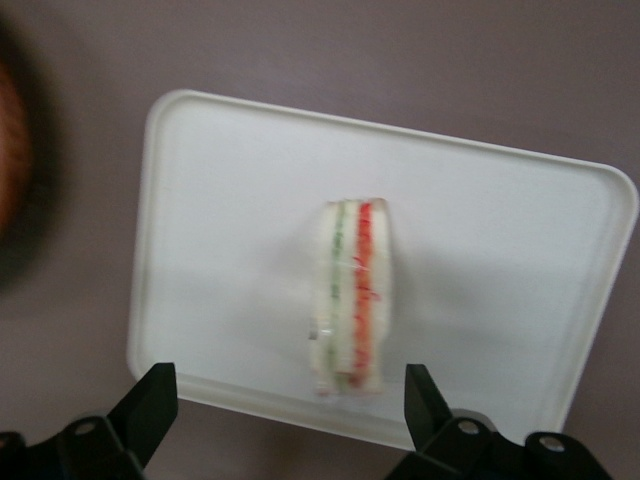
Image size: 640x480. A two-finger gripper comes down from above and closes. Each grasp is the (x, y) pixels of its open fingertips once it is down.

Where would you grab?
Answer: [[301, 292], [405, 296]]

